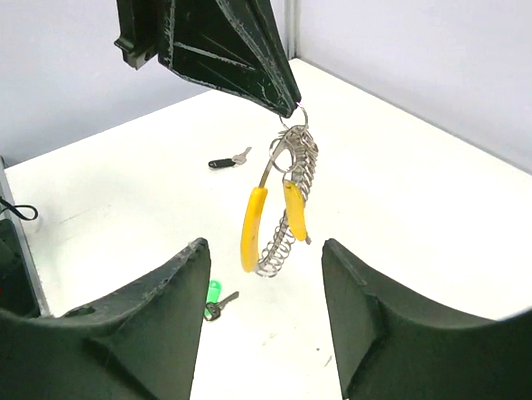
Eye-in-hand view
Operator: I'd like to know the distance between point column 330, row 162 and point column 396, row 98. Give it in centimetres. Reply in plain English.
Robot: That's roughly 26.5 cm.
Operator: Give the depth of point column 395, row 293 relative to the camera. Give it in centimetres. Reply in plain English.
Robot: Around 8.7 cm.
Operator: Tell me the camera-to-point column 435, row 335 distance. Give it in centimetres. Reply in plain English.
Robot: Its depth is about 4.9 cm.
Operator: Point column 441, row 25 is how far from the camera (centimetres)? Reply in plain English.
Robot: Maybe 60.8 cm.
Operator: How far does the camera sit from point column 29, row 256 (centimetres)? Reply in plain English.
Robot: Roughly 49.5 cm.
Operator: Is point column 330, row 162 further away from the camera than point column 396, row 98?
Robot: no
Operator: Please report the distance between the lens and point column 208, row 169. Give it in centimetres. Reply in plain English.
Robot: Maybe 61.5 cm.
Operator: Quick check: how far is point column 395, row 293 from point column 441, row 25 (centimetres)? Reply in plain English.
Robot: Straight line: 67.4 cm.
